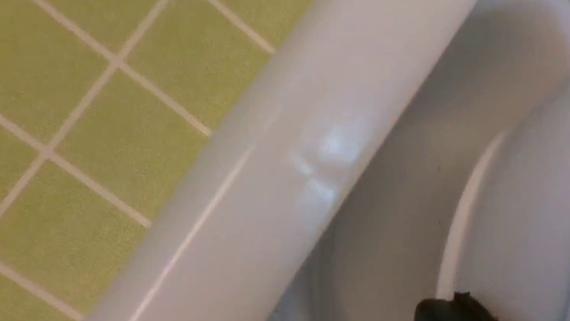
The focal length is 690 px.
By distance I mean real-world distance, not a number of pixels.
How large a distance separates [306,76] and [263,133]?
0.040ft

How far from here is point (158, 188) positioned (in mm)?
241

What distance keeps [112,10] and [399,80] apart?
5.75 inches

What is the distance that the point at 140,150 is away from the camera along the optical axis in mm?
239

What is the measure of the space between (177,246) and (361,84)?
0.041 meters

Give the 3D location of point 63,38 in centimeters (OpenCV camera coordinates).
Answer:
(-7.5, -4.1, 23.1)

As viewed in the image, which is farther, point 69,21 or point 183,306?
point 69,21

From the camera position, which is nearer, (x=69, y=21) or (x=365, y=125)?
(x=365, y=125)

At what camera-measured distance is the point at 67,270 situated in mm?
229

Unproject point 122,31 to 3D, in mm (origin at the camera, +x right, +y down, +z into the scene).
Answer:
(-56, -45, 238)

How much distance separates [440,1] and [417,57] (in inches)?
0.43

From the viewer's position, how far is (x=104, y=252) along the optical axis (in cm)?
23.4

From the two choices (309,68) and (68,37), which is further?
(68,37)

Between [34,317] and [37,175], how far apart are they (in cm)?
4.8

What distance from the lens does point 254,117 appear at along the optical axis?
113 mm

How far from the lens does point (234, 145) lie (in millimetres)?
112

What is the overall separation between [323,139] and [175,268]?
0.106 feet

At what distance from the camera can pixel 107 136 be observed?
0.235 metres

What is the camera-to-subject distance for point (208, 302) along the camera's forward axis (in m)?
0.107

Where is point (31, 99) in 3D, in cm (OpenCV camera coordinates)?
(-8.5, -2.0, 22.7)

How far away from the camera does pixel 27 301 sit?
0.736 feet
